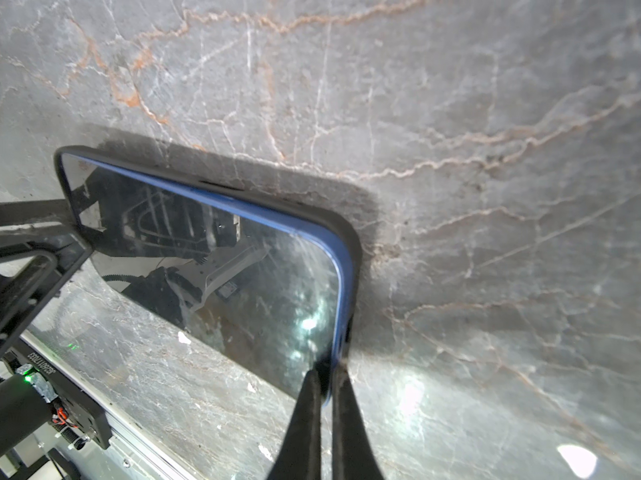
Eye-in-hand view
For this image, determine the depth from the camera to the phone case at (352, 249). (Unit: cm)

It's about 8.3 centimetres away.

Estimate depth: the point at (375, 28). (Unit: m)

That's 0.063 metres.

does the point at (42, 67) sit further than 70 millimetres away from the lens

yes

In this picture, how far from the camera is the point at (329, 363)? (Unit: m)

0.095 metres from the camera.

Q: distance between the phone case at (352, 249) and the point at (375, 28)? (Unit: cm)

roughly 5.4 centimetres

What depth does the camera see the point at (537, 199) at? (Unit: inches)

I'd say 2.4 inches.

